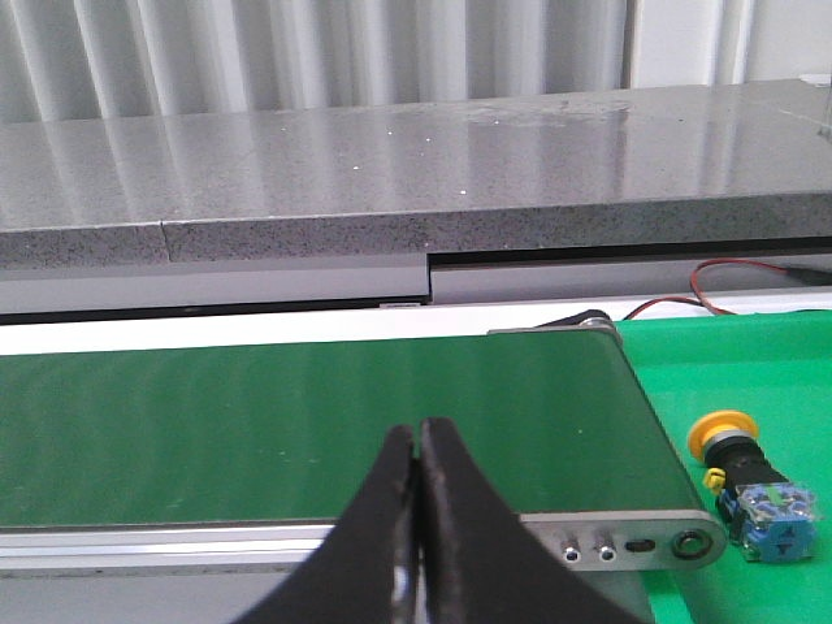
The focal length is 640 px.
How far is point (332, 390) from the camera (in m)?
0.352
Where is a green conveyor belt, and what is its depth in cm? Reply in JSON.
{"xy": [312, 416], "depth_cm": 33.3}
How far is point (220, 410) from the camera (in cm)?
34.4
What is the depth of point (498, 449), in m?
0.299
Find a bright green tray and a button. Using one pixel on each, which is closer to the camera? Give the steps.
Bright green tray: pixel (754, 364), depth ≈ 46.5 cm
Button: pixel (750, 481), depth ≈ 32.4 cm
Compare the depths: 32.4 < 46.5
Answer: button
